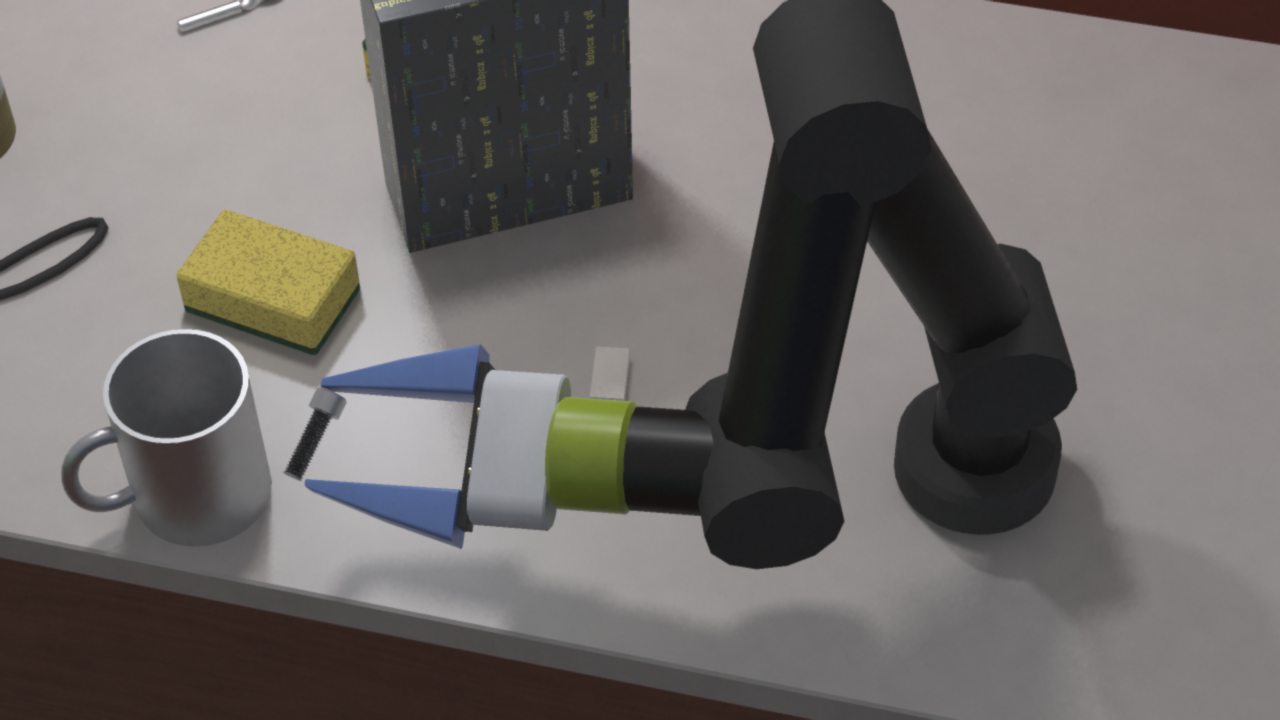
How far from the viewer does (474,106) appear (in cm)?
149.5

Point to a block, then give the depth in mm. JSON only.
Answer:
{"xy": [610, 373], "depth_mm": 1500}

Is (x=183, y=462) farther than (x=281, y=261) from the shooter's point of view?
No

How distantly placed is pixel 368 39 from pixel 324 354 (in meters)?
0.199

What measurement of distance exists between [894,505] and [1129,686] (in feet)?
0.582

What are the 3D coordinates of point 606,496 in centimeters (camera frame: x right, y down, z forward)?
(-1.8, 7.3, 129.2)

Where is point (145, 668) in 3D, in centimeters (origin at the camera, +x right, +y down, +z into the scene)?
(-47.2, 29.4, 230.8)

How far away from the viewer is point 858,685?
4.498 ft

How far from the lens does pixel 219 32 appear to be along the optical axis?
67.39 inches

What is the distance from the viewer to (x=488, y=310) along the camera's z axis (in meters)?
1.548

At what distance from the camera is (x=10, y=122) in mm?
1639

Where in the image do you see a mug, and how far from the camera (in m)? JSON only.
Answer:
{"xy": [188, 471], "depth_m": 1.379}

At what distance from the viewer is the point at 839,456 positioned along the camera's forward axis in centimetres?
147.2

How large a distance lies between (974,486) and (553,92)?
0.359 meters

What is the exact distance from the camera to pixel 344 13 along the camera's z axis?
67.80 inches

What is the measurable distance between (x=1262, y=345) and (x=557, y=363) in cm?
44.3

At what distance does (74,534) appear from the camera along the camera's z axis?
144.3 centimetres

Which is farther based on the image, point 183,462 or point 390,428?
point 390,428

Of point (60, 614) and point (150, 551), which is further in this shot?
point (60, 614)
